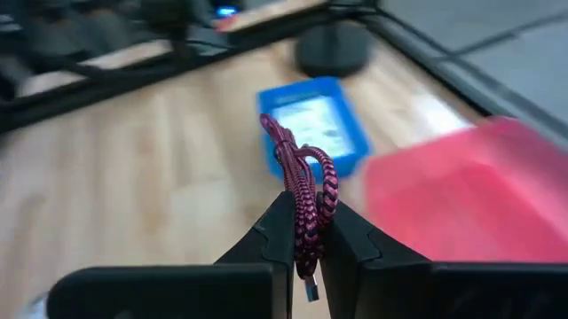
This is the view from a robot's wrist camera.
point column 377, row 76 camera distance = 0.493 m
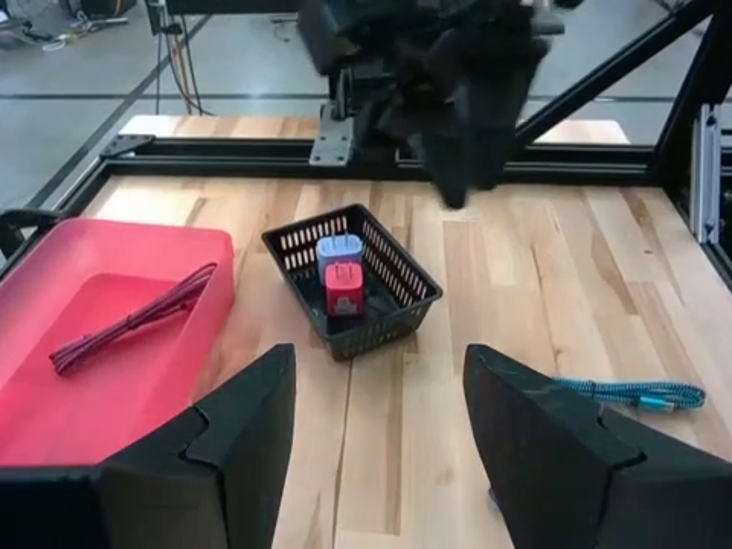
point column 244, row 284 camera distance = 0.508 m
